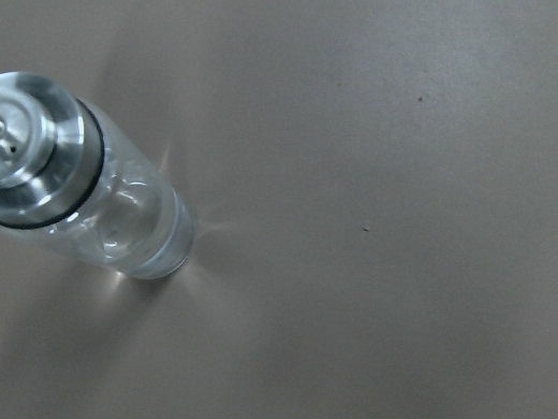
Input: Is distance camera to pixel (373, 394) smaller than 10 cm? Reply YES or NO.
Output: NO.
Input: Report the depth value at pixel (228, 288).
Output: 31.1 cm.
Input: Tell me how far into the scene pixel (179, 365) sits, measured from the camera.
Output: 30.3 cm.
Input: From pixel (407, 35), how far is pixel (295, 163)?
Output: 11.7 cm.
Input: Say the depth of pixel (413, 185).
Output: 31.9 cm.
